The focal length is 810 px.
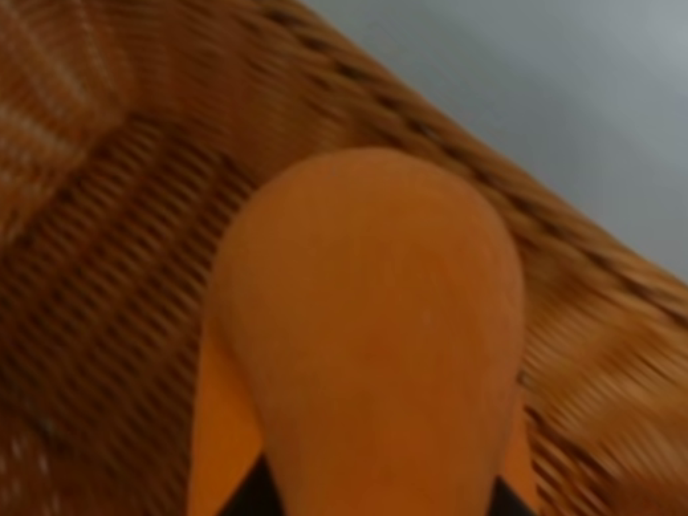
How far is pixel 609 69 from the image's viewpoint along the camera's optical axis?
0.955 feet

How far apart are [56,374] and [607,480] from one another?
0.600 ft

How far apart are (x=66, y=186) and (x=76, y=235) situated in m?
0.017

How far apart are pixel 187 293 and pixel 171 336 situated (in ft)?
0.049

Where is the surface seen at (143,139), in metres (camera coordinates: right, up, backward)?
(-0.068, 0.040, -0.275)

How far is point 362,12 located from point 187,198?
94mm

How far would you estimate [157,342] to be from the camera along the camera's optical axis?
0.270m

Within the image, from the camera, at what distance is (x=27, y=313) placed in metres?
0.271

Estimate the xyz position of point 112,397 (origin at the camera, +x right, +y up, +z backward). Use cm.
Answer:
(-7.7, -4.6, -26.9)

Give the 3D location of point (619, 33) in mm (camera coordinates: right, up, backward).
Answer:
(99, 81, -292)

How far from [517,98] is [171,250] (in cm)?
13.3

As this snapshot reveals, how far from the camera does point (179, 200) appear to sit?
0.897ft

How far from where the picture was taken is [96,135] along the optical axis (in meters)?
0.273

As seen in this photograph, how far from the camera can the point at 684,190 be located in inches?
11.27

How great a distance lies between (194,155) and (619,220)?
150mm

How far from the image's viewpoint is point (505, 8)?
294 mm

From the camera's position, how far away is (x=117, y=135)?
0.275 metres

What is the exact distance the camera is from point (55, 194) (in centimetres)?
27.3
